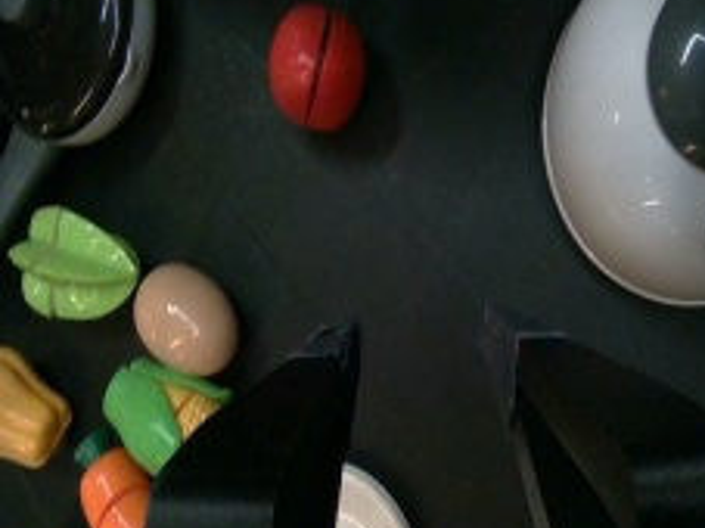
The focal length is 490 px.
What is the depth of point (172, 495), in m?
0.071
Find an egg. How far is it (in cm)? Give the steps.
Position in the image: (184, 321)
Edge pixels: (135, 319), (234, 319)
Size in the image = 234 − 135 = 99 px
Physical size ≈ 5.2 cm
Depth = focal length × physical size ÷ size in the image = 490 × 5.2 ÷ 99 = 25.7 cm
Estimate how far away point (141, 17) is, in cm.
27.3
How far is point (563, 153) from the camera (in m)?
0.210
